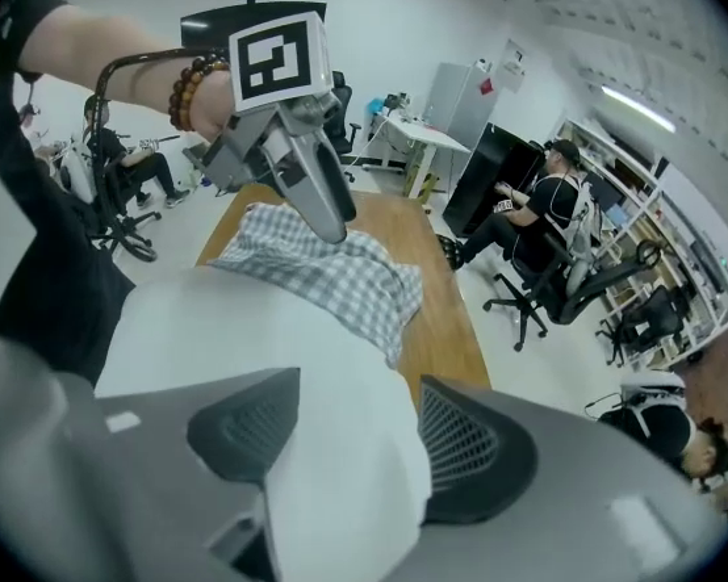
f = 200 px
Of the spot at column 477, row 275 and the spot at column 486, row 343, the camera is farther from the spot at column 477, row 275.
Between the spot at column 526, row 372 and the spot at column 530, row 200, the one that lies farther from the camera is the spot at column 526, row 372.
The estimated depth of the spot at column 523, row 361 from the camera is 113.7 centimeters.
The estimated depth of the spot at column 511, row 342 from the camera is 121.1 centimeters.
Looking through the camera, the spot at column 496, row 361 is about 111.1 centimeters away.
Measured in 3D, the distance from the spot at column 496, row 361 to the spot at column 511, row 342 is 24.0 centimeters.
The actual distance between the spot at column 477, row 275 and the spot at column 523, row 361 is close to 74.0 centimeters.
